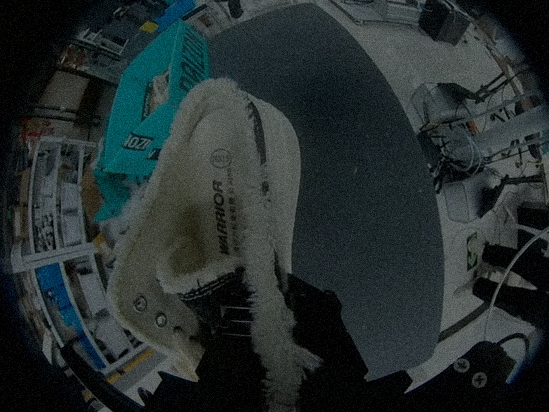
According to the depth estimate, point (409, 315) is 0.27 meters from the camera.
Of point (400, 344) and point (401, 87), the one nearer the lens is point (400, 344).
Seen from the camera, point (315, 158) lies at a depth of 0.31 meters.
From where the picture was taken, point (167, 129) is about 0.29 meters away.
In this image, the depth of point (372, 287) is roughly 0.30 meters.
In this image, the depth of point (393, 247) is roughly 0.28 meters.
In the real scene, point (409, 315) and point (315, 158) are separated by 0.40 meters, point to point.
